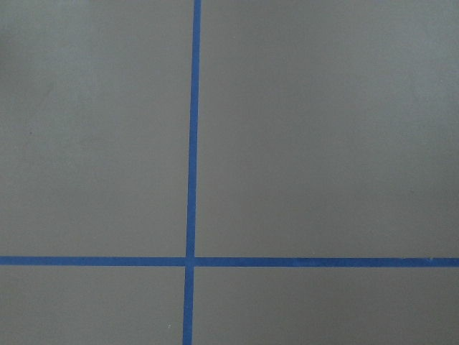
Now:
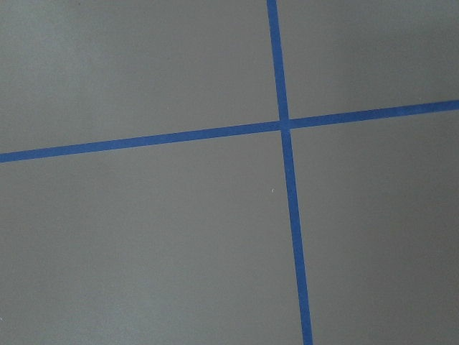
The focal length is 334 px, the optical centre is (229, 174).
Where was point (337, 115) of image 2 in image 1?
[238, 258]
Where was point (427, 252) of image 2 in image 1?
out of view
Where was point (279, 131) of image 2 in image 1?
[183, 267]
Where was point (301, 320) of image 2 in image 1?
out of view
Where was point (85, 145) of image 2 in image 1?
[1, 258]
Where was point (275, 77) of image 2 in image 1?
[187, 217]
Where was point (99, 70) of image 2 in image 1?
[32, 190]
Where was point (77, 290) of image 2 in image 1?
out of view
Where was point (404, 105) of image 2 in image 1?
[299, 256]
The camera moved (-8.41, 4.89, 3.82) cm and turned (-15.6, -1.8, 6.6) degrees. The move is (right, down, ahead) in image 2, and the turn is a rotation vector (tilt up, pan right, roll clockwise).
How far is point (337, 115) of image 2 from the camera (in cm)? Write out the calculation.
Match in image 1: (238, 258)
Lens distortion: small
Corrected for the turn = (238, 258) rotated by (15.6, 1.8, -6.6) degrees = (252, 163)
Disparity in x = 252 - 337 = -85 px
Pixels from centre = 252 - 229 = 23 px
Depth = (focal length * move right - pixels from centre * move ahead) / disparity = (334 * (-8.41) - 23 * 3.82) / (-85) = (-2808.94 - 87.86) / (-85) = -2896.8 / (-85) = 34.1 cm
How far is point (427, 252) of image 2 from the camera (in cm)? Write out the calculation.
Match in image 1: out of view, so can't triangulate
Depth ~ 33.9 cm
